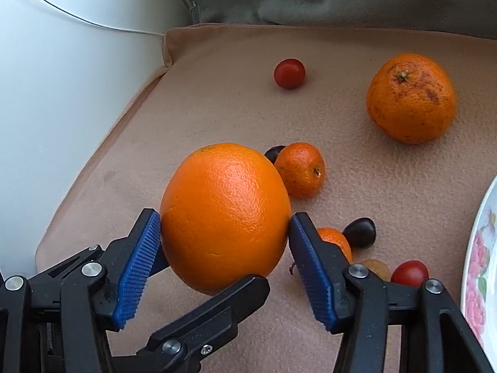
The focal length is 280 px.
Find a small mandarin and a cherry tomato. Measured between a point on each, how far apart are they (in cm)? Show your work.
Small mandarin: pixel (299, 170), depth ≈ 18.2 cm
Cherry tomato: pixel (289, 72), depth ≈ 26.4 cm
Gap across the image ≈ 9.1 cm
Depth gap = 26.4 - 18.2 = 8.2 cm
Straight-line distance = sqrt(gap across the image^2 + depth gap^2) = sqrt(9.1^2 + 8.2^2) = 12.2 cm
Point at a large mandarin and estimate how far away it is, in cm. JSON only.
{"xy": [411, 97], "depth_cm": 15.0}
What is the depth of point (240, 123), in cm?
28.2
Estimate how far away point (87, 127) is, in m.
0.36
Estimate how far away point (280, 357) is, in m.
0.14
